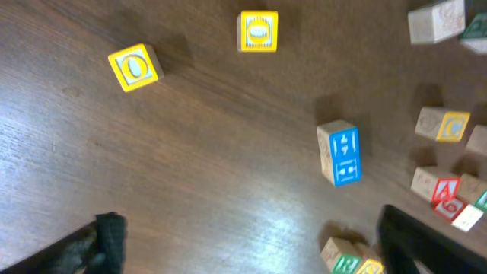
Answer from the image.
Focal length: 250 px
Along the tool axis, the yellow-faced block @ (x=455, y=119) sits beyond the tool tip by 16.6 cm.
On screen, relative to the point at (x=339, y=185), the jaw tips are lower.
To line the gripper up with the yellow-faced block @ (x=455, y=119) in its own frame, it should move 22.0 cm to the right and 2.2 cm down.
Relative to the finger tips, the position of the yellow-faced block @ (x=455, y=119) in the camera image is higher.
